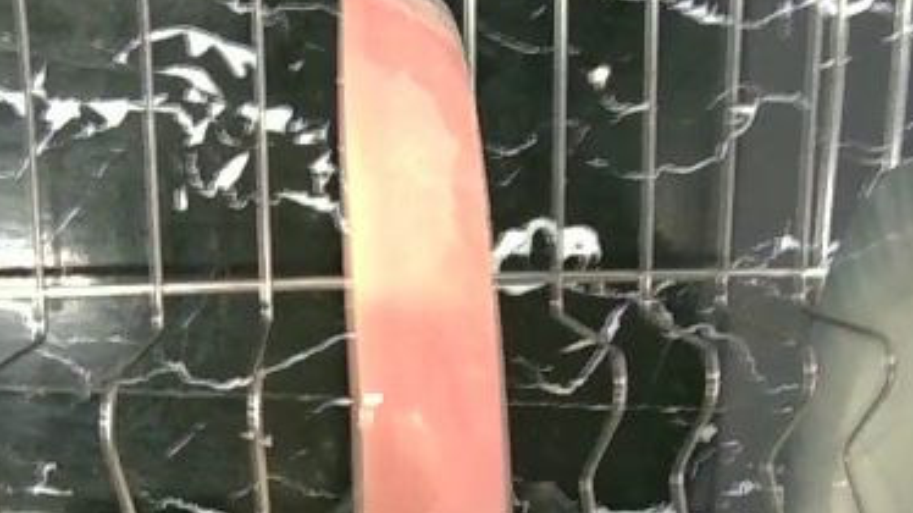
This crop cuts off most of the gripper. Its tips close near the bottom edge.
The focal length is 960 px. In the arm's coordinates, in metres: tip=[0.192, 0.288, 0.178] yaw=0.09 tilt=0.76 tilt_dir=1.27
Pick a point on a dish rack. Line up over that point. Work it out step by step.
Dish rack: pixel (145, 287)
Spot straight below the gripper: (285, 350)
Error right in the picture ~ -0.040 m
Error up in the picture ~ 0.022 m
Picture right, in the arm's axes = (cos(yaw), sin(yaw)) = (cos(0.09), sin(0.09)) = (0.996, 0.090)
Picture up, in the arm's axes = (-sin(yaw), cos(yaw)) = (-0.090, 0.996)
Move = error right * picture right + error up * picture up = -0.040 * (0.996, 0.090) + 0.022 * (-0.090, 0.996) = (-0.042, 0.018) m
Target = tip + move = (0.192, 0.288) + (-0.042, 0.018) = (0.150, 0.306) m
Length of the move = sqrt((-0.042)**2 + 0.018**2) = 0.046 m
Lined up already (within 0.02 m)? 0.046 >= 0.02, so no
